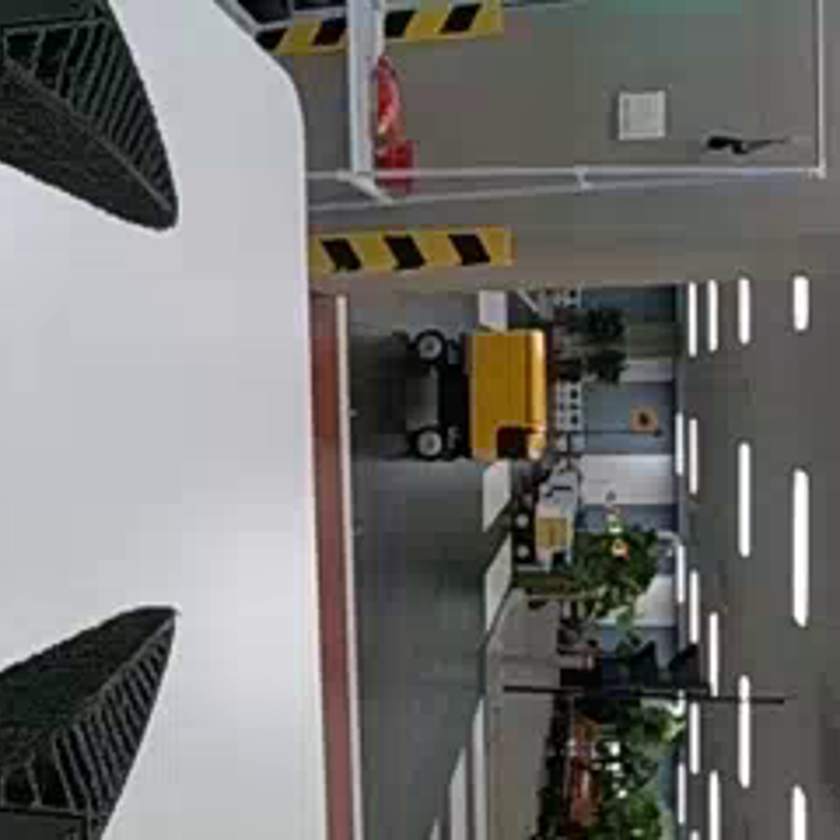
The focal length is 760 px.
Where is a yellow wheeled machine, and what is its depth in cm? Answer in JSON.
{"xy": [488, 365], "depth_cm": 429.3}
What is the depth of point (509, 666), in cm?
702.7
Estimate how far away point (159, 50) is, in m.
0.416
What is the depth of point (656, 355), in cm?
784.6
